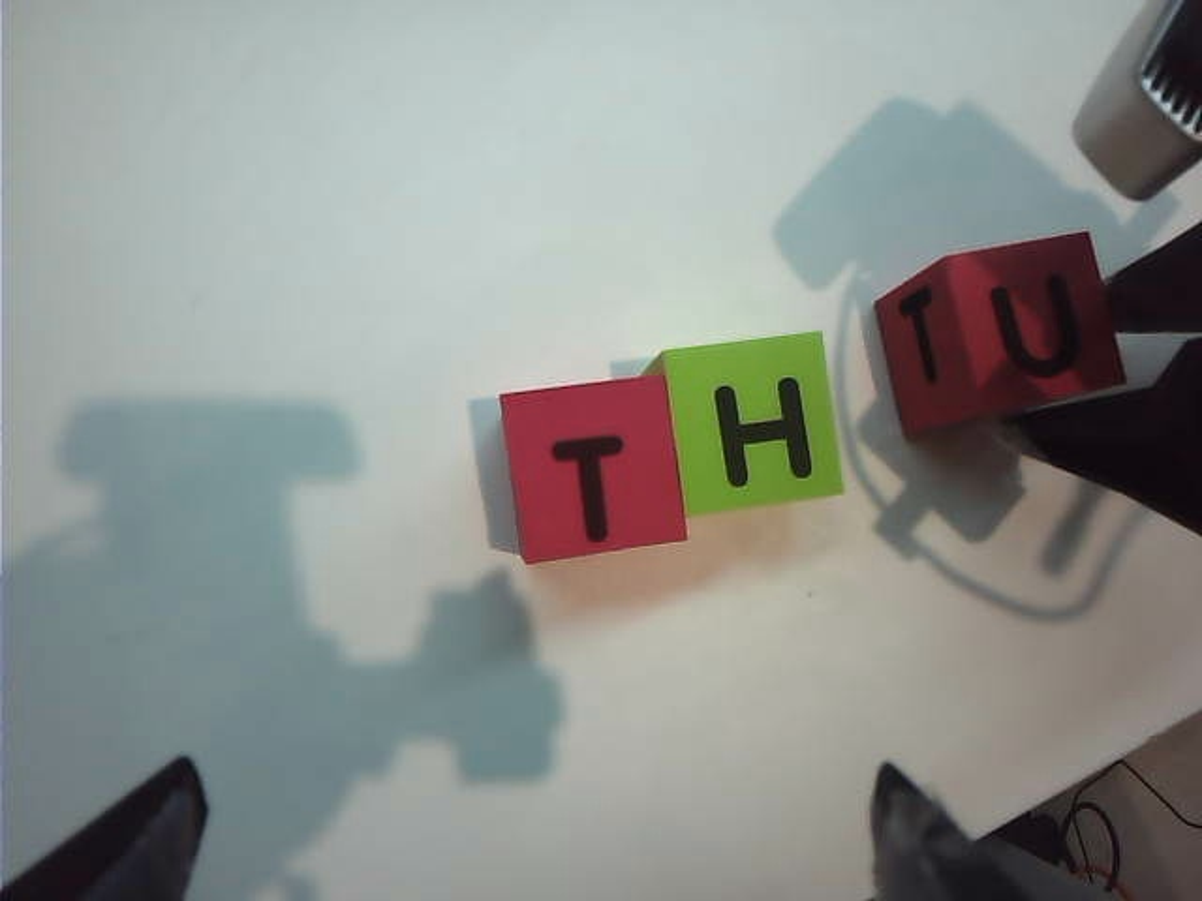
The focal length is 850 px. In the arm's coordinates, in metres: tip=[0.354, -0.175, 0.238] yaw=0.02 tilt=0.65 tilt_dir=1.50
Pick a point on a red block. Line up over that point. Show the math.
Red block: at (594, 477)
Where the gripper would land: (544, 641)
Offset right in the picture ≈ 0.013 m
Offset up in the picture ≈ 0.052 m
Picture right, in the arm's axes = (cos(yaw), sin(yaw)) = (cos(0.02), sin(0.02)) = (1.000, 0.020)
Picture up, in the arm's axes = (-sin(yaw), cos(yaw)) = (-0.020, 1.000)
Move = offset right × picture right + offset up × picture up = 0.013 × (1.000, 0.020) + 0.052 × (-0.020, 1.000) = (0.012, 0.052) m
Target = tip + move = (0.354, -0.175) + (0.012, 0.052) = (0.366, -0.123) m
Distance to move = √(0.012² + 0.052²) = 0.053 m
Lined up before moving (within 0.02 m)? 0.053 ≥ 0.02, so no
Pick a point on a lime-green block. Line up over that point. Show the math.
Lime-green block: at (765, 385)
Where the gripper would land: (544, 641)
Offset right in the picture ≈ 0.065 m
Offset up in the picture ≈ 0.082 m
Picture right, in the arm's axes = (cos(yaw), sin(yaw)) = (cos(0.02), sin(0.02)) = (1.000, 0.020)
Picture up, in the arm's axes = (-sin(yaw), cos(yaw)) = (-0.020, 1.000)
Move = offset right × picture right + offset up × picture up = 0.065 × (1.000, 0.020) + 0.082 × (-0.020, 1.000) = (0.063, 0.083) m
Target = tip + move = (0.354, -0.175) + (0.063, 0.083) = (0.417, -0.092) m
Distance to move = √(0.063² + 0.083²) = 0.104 m
Lined up before moving (within 0.02 m)? 0.104 ≥ 0.02, so no
